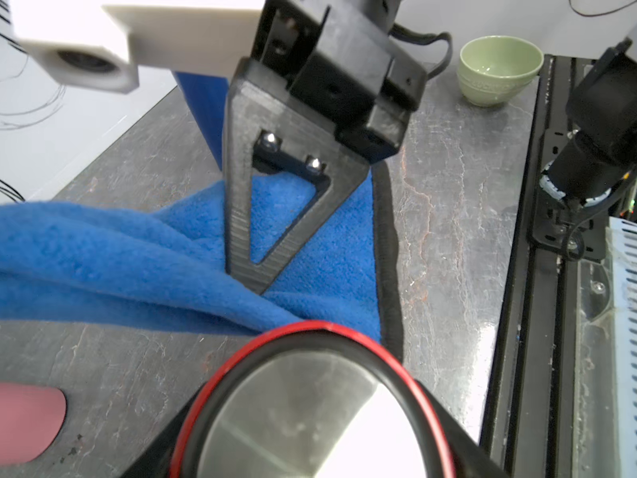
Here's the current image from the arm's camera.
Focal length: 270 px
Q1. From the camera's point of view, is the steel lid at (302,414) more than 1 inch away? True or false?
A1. true

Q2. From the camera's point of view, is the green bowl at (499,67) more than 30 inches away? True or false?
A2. false

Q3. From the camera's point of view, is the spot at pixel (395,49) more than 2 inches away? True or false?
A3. true

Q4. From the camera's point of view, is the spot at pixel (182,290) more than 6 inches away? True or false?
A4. false

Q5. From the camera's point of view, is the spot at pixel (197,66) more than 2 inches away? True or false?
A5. true

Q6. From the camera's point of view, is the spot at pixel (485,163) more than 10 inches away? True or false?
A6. true

